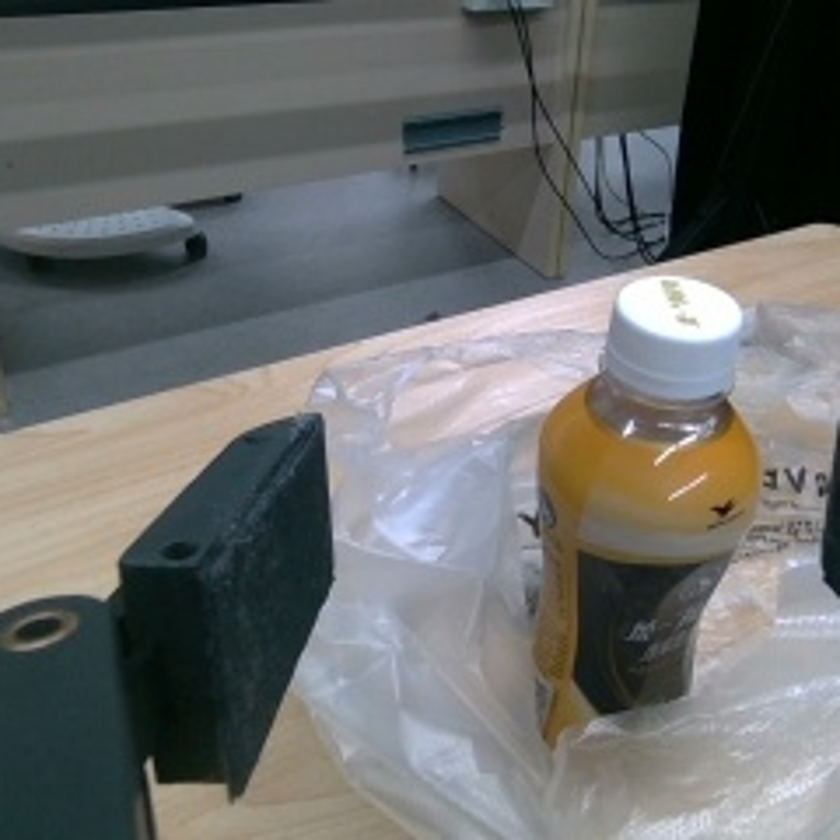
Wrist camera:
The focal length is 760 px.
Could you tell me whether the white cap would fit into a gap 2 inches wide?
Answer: Yes
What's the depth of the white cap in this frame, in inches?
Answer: 6.7
